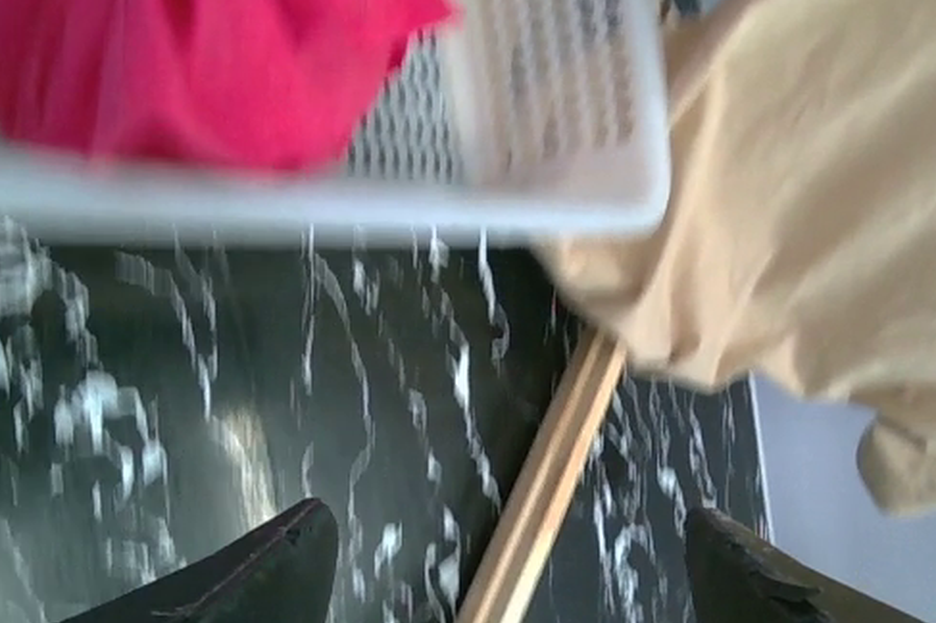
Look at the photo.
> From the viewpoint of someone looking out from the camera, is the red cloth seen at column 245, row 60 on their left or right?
left
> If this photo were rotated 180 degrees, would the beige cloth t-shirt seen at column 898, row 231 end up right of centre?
no
